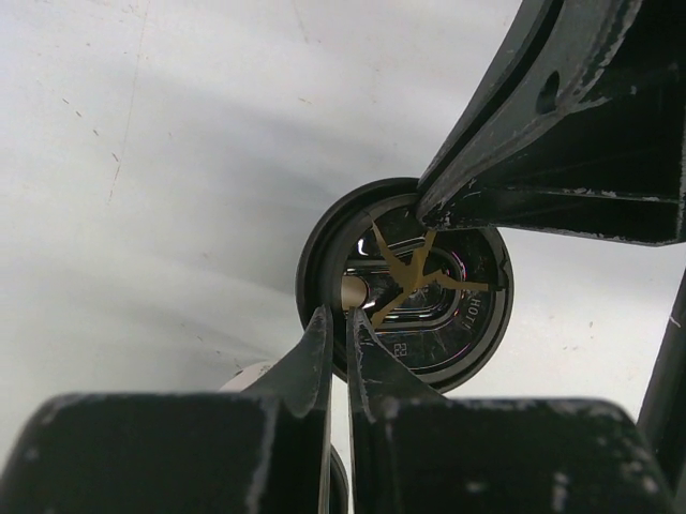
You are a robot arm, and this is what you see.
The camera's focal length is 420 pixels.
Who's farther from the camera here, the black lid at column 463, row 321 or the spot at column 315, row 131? spot at column 315, row 131
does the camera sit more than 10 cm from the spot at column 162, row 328 yes
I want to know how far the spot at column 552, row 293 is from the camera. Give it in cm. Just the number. 28.6
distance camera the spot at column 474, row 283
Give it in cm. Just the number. 15.8
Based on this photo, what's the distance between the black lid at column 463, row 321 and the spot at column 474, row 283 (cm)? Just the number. 1.5
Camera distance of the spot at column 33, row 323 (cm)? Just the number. 26.2
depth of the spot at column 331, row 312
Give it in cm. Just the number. 14.3
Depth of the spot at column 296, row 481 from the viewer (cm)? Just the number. 5.1
